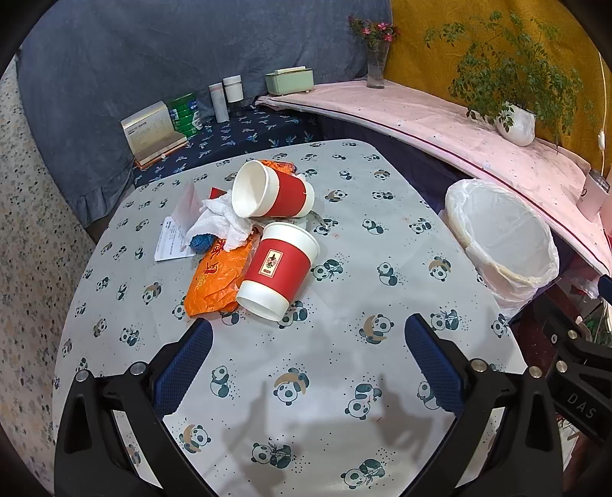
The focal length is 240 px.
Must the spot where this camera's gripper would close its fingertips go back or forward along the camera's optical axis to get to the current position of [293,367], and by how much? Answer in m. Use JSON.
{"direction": "forward", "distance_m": 0.076}

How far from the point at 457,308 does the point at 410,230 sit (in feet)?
0.434

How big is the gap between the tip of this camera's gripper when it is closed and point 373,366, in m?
0.123

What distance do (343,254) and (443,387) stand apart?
0.236m

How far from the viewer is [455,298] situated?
0.233 m

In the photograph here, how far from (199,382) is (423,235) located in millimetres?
336

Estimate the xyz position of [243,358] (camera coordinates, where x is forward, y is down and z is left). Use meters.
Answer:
(0.217, 0.112, 0.065)

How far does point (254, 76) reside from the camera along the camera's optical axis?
881 mm

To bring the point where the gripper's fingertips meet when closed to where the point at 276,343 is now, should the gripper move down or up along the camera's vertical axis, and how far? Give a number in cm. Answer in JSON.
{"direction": "down", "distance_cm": 6.3}

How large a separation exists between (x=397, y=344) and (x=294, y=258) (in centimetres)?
13.7

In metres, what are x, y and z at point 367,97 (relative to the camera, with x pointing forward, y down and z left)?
(0.797, -0.616, -0.247)

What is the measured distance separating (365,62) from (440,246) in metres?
1.325

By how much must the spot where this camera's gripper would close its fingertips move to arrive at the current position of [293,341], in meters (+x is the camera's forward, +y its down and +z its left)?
(0.096, 0.061, 0.013)

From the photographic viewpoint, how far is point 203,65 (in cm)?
71.3

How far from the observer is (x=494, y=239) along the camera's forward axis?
41.7 centimetres

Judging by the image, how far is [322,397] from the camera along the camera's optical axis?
0.605ft

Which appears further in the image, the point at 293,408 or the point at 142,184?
the point at 142,184

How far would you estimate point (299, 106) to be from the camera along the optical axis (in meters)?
0.771

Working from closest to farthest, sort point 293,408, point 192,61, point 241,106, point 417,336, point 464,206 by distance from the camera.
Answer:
1. point 417,336
2. point 293,408
3. point 464,206
4. point 192,61
5. point 241,106

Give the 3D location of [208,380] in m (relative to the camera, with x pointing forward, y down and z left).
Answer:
(0.198, 0.136, 0.101)

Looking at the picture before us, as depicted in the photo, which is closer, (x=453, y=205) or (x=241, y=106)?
(x=453, y=205)

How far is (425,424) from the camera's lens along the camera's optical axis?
0.150 metres

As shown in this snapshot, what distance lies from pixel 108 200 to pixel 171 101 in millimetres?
497

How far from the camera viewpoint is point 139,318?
25.1 centimetres

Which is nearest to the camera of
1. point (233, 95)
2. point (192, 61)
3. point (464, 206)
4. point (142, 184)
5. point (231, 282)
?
point (231, 282)

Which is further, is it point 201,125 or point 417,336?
point 201,125

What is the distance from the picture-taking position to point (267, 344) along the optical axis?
22.5 cm
